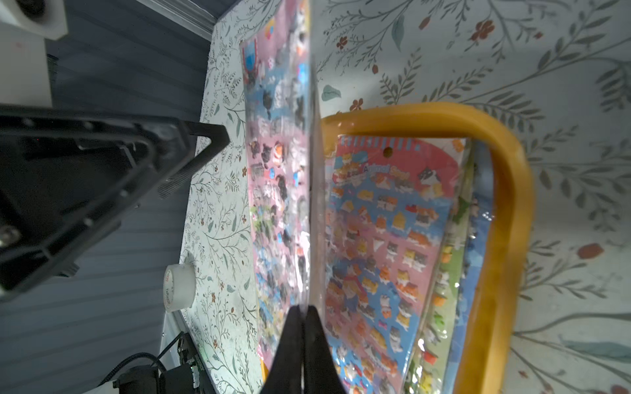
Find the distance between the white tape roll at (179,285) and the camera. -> 49.7cm
